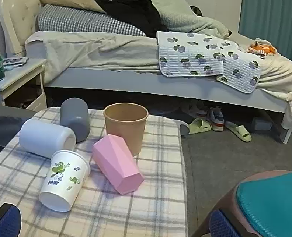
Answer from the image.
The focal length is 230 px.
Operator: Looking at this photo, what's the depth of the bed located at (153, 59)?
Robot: 53.4 in
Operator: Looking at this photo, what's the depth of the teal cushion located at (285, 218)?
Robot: 15.3 in
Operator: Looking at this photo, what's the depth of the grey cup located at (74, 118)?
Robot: 18.2 in
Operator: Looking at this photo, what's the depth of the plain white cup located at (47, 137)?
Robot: 15.6 in
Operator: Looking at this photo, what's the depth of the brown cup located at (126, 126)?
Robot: 16.6 in
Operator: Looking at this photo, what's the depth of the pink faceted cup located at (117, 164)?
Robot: 14.2 in
